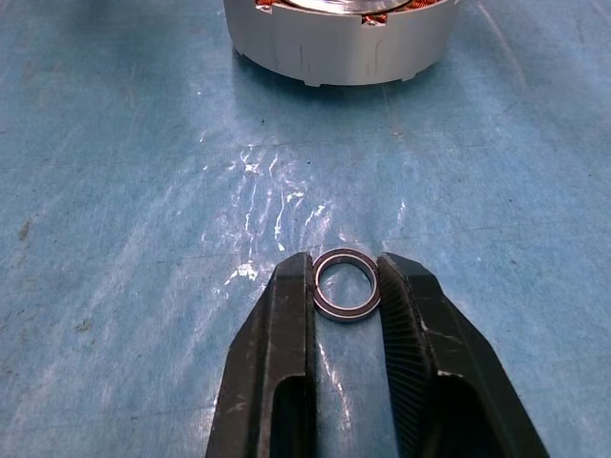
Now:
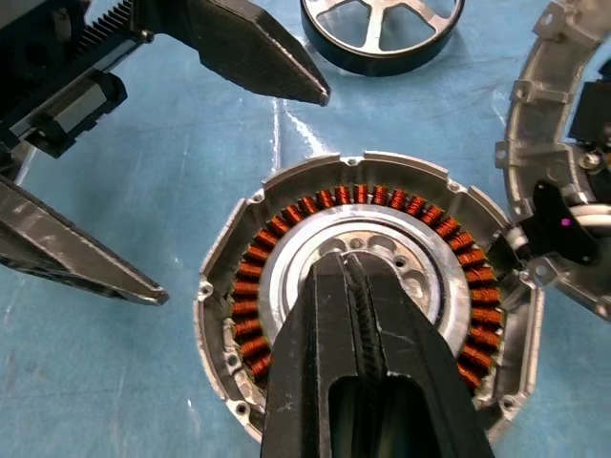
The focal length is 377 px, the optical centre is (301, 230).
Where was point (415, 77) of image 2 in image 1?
out of view
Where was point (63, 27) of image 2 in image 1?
out of view
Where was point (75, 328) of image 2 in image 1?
[77, 61]
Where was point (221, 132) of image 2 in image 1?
out of view
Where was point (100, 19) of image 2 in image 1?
out of view
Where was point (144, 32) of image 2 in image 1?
out of view
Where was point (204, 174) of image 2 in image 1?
out of view
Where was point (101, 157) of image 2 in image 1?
out of view
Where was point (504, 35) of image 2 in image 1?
out of view
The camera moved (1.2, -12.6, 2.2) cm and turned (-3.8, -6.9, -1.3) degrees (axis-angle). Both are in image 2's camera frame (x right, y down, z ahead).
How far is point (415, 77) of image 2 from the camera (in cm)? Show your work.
Match in image 1: out of view, so can't triangulate
Depth ≈ 19.3 cm
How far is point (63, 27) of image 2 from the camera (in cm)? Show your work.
Match in image 1: out of view, so can't triangulate
Depth ≈ 10.8 cm
